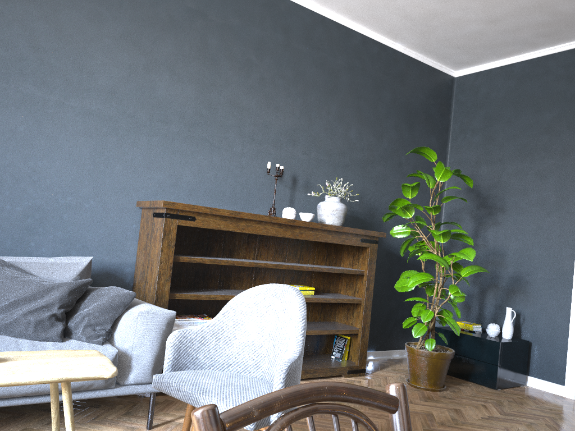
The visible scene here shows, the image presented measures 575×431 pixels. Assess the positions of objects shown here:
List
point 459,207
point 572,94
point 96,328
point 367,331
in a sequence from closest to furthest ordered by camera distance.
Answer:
point 96,328 → point 367,331 → point 572,94 → point 459,207

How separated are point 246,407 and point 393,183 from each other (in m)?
4.40

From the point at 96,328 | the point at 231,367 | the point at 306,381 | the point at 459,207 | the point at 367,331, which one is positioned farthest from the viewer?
the point at 459,207

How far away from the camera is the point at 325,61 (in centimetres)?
424

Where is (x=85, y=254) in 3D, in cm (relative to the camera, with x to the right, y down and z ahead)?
(-127, 20, 313)

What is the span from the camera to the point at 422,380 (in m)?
3.79

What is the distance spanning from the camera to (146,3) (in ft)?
10.9

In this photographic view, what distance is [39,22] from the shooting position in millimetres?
2943

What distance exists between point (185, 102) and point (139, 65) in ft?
1.26

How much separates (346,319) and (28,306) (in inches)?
102

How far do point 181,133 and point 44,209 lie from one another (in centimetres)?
103

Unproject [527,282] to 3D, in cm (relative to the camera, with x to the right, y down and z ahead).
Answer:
(213, 52, 442)

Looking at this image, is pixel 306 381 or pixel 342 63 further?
pixel 342 63

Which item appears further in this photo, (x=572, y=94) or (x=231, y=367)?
(x=572, y=94)

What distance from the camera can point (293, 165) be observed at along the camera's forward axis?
13.4 feet

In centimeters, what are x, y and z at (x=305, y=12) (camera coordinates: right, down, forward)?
(15, -174, 410)

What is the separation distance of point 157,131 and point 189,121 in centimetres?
25

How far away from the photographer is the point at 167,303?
3008 millimetres

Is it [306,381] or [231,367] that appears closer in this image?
[231,367]

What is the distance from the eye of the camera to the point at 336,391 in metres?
0.63

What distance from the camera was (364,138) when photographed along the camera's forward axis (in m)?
4.53

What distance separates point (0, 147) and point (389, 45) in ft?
11.2

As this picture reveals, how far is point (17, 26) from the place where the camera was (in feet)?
9.43
